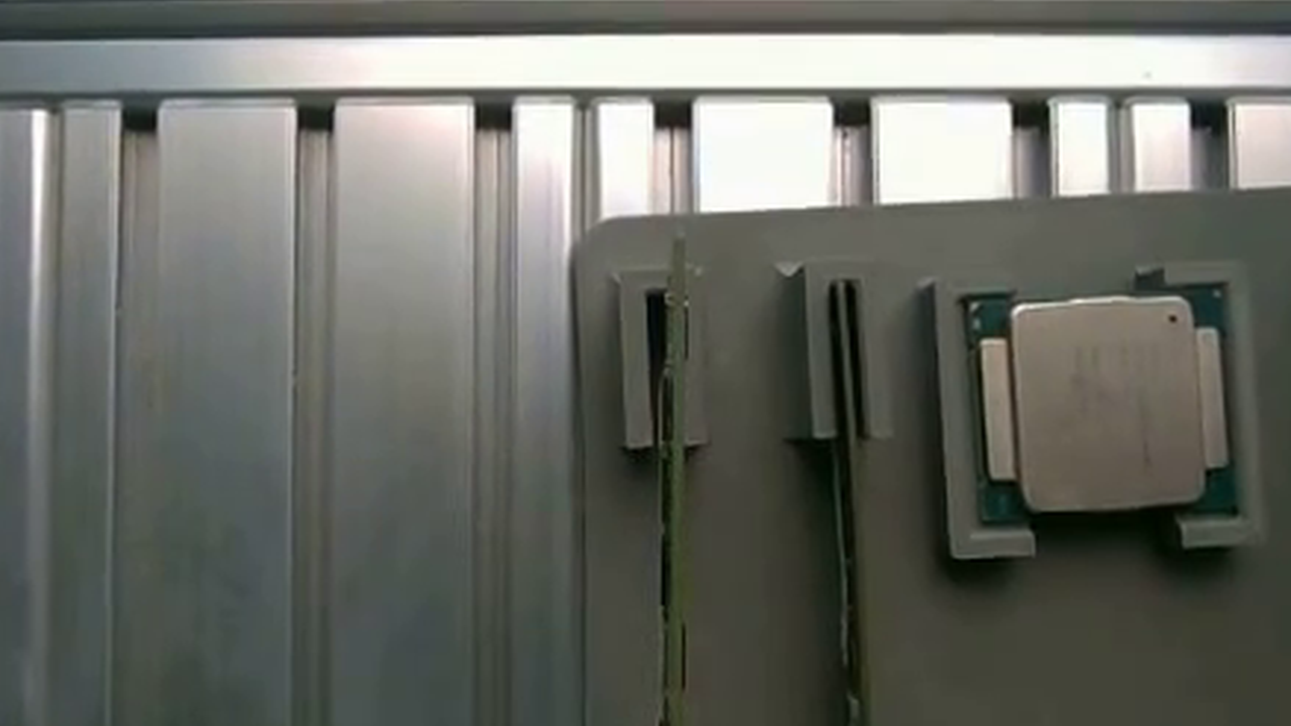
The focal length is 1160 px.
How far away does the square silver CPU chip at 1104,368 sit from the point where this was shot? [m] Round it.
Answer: 0.23 meters
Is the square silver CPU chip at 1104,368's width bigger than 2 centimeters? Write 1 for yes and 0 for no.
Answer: 1
